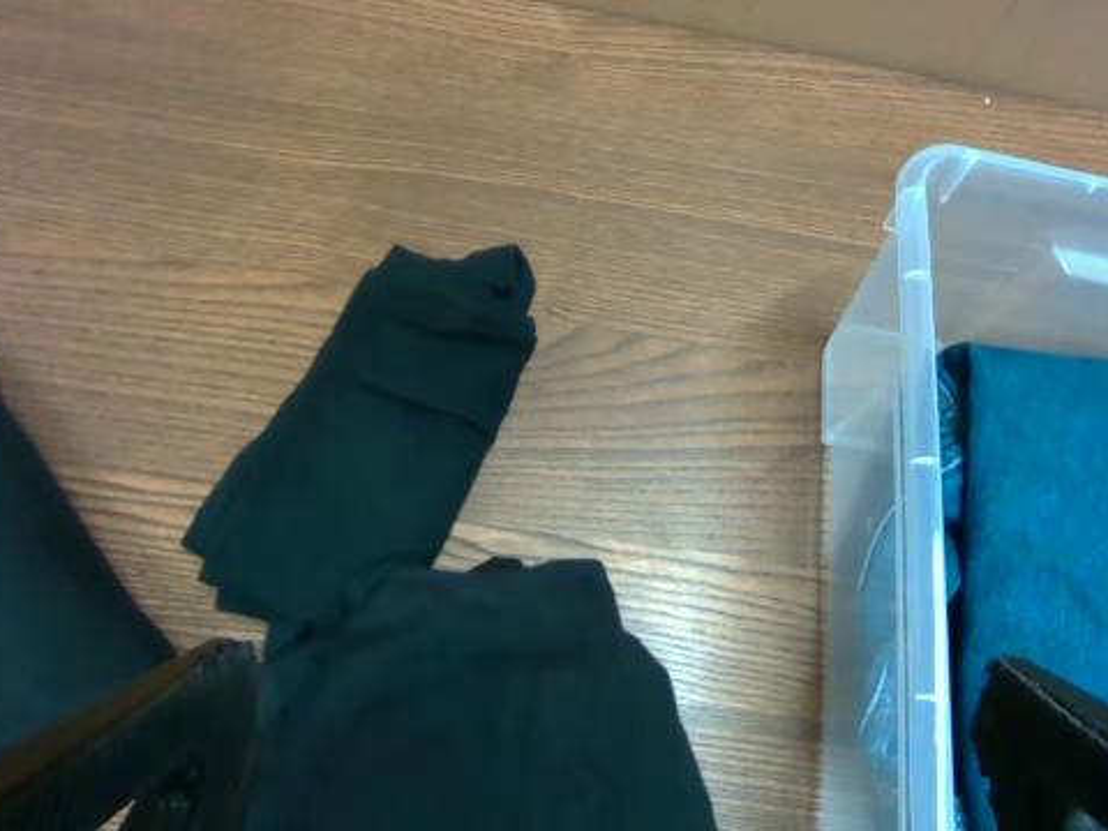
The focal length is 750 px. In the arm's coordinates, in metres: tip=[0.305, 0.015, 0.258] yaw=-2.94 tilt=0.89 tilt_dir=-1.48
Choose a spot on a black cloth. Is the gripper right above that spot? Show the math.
Black cloth: pixel (15, 635)
Going straight down, the gripper lands at: (532, 730)
Offset right in the image ≈ -0.198 m
Offset up in the image ≈ 0.029 m
Image right, in the arm's axes = (cos(yaw), sin(yaw)) = (cos(-2.94), sin(-2.94)) = (-0.980, -0.200)
Image up, in the arm's axes = (-sin(yaw), cos(yaw)) = (0.200, -0.980)
Move = offset right · image right + offset up · image up = -0.198 · (-0.980, -0.200) + 0.029 · (0.200, -0.980) = (0.200, 0.011) m
Target = tip + move = (0.305, 0.015) + (0.200, 0.011) = (0.505, 0.026) m
Length of the move = √(0.200² + 0.011²) = 0.200 m
Lined up (within 0.02 m)? 0.200 ≥ 0.02, so no
